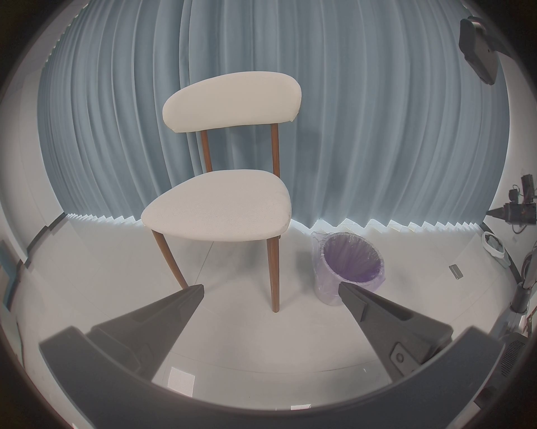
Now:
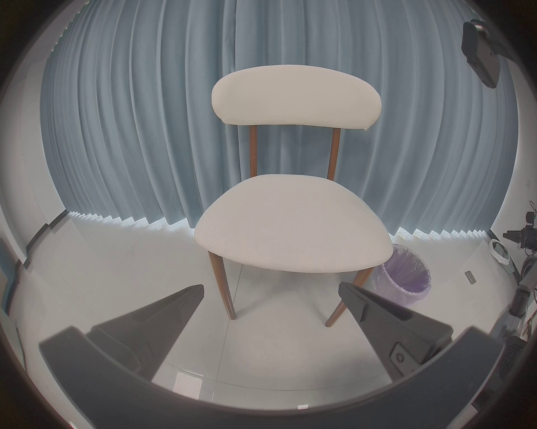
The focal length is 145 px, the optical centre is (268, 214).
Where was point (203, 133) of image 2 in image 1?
[171, 140]
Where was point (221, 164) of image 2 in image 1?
[188, 165]
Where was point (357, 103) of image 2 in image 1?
[280, 98]
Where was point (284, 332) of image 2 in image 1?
[233, 312]
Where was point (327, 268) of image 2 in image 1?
[211, 237]
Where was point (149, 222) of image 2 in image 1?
[136, 219]
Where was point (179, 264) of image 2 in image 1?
[157, 254]
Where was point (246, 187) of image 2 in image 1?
[194, 181]
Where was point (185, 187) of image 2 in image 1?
[162, 186]
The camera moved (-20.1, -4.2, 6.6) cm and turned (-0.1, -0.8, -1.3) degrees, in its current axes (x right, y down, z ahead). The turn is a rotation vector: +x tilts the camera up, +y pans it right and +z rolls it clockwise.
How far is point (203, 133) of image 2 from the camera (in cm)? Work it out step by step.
In image 1: (171, 140)
Lens distortion: too large to triangulate
Depth by eye ≈ 57.0 cm
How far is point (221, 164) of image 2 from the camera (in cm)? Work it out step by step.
In image 1: (188, 165)
Lens distortion: too large to triangulate
Depth by eye ≈ 67.6 cm
